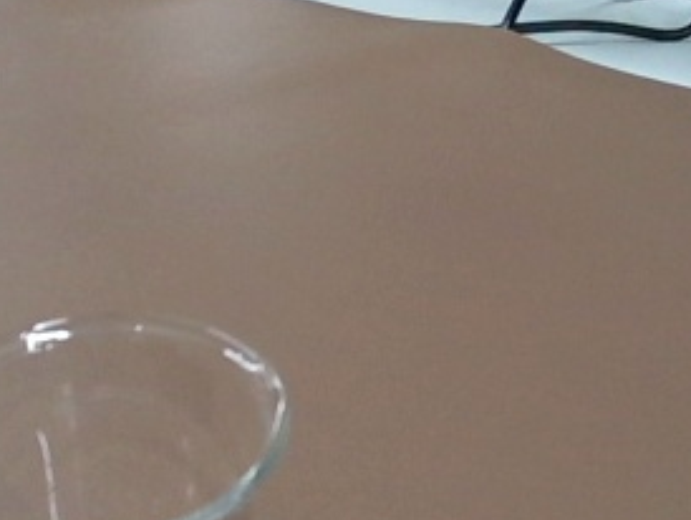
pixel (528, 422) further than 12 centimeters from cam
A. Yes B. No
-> A
